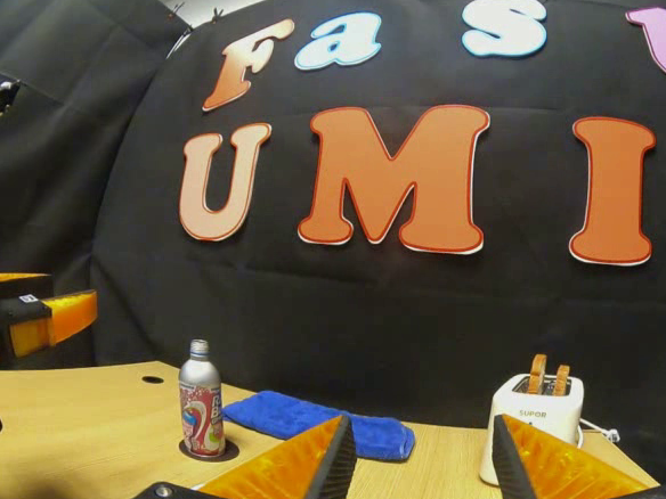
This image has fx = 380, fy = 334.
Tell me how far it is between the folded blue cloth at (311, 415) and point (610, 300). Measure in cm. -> They're about 64 cm apart.
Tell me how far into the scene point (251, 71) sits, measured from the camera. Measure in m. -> Estimated at 0.98 m.
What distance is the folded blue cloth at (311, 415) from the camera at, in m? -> I'd estimate 0.69 m.
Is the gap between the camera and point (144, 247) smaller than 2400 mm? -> Yes.
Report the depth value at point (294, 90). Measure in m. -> The depth is 0.88 m.
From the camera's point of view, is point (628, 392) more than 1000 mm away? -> No.
